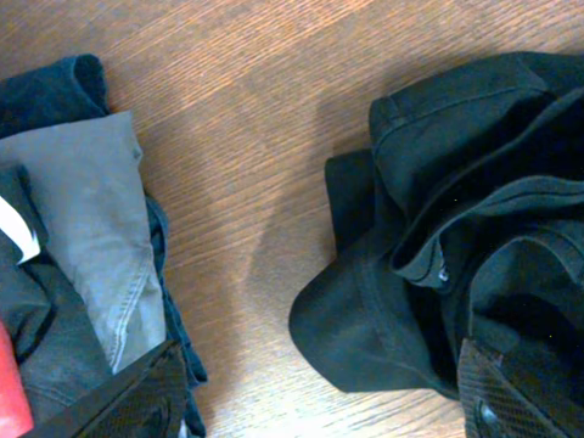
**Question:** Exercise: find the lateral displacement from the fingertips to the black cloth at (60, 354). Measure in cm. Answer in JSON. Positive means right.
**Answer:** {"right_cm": -14.7}

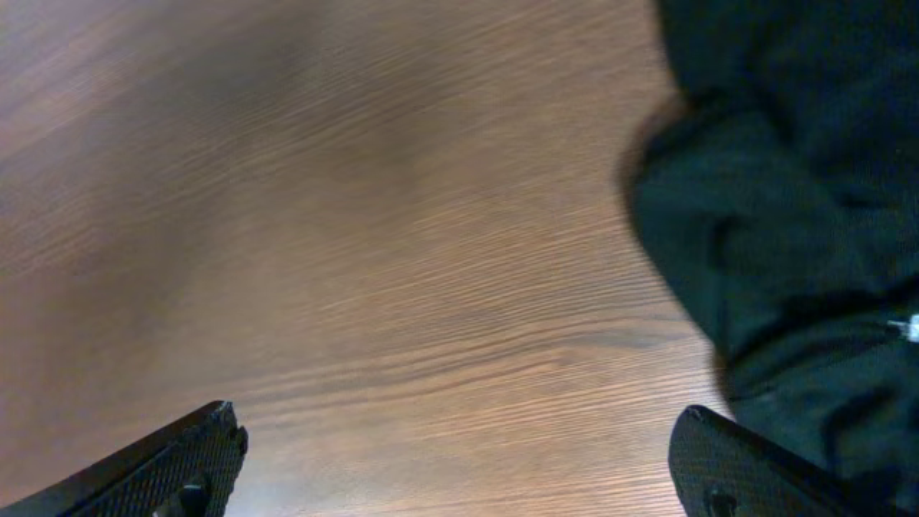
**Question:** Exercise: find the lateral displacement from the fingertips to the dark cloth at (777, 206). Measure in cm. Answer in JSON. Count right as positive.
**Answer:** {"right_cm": 16.2}

